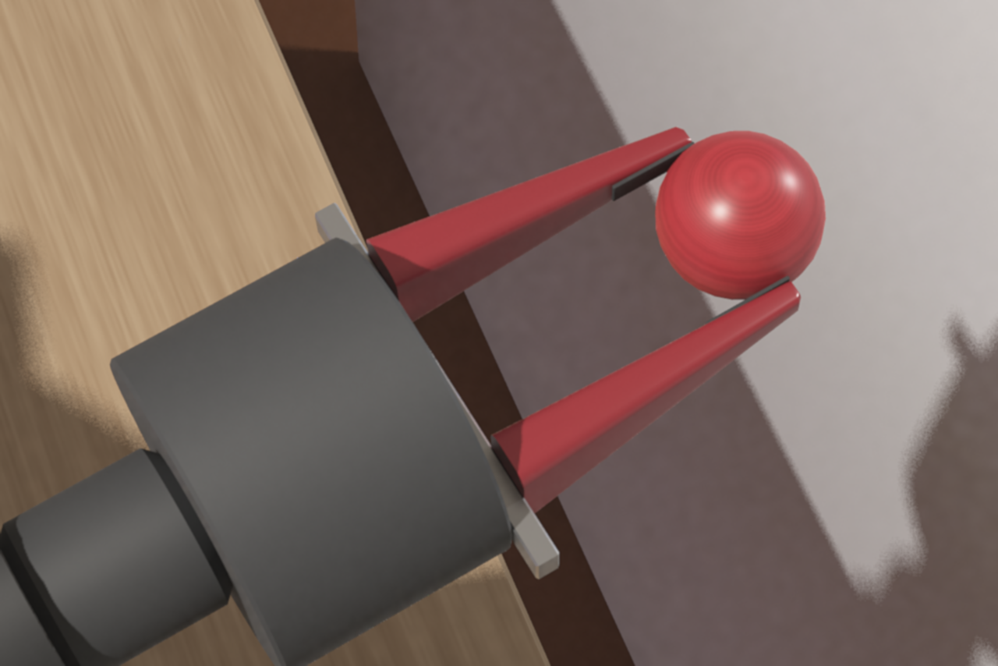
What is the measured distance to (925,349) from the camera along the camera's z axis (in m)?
1.022

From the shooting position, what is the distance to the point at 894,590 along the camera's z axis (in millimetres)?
1160

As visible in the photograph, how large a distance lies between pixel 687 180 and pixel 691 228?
0.037 feet

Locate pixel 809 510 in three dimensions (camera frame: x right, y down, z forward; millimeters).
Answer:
(154, 88, 1247)

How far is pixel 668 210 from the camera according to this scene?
579mm

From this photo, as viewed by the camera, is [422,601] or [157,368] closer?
[157,368]

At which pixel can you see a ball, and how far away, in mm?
(740, 214), 569 mm

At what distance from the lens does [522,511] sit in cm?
55.6

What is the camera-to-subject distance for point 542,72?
1474mm

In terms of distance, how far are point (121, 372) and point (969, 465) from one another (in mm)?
547

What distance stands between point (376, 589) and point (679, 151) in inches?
5.11

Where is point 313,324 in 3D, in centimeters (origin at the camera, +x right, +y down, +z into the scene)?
(-4.0, -0.2, 53.8)

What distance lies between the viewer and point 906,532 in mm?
1118

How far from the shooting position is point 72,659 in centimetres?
54.2

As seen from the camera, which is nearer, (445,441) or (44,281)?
(445,441)

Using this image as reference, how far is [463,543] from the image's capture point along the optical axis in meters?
0.547

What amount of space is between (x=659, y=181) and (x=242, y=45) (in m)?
0.380
